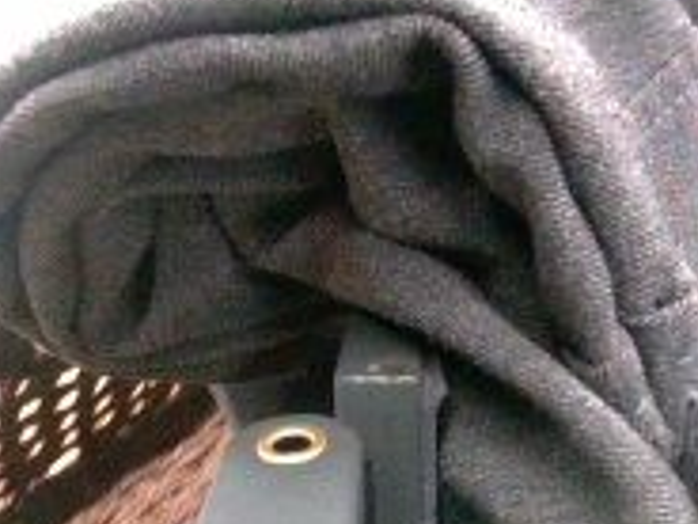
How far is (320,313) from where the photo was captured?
111mm

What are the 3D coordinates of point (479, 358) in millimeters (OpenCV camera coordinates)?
(14, 10, 87)

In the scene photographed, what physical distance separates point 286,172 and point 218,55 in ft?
0.056

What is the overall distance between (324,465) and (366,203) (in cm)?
3.0

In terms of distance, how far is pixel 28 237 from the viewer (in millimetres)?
99

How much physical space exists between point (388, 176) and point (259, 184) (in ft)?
0.053

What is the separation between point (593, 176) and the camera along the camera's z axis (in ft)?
0.262

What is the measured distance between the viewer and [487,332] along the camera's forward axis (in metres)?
0.087

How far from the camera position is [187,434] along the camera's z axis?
0.322 metres

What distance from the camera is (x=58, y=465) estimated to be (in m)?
0.284

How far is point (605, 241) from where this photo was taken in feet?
0.266

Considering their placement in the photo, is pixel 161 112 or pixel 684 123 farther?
pixel 684 123

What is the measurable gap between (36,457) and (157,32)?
0.223 m

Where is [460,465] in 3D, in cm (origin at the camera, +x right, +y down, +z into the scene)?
(1.2, 2.2, 8.8)

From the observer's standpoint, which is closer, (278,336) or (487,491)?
(487,491)

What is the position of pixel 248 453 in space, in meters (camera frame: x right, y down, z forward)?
(-0.009, 0.018, 0.078)

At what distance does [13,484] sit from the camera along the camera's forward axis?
0.274 meters

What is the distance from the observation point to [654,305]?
7.9cm

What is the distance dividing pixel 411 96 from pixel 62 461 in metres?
0.233

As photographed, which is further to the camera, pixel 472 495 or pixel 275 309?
pixel 275 309
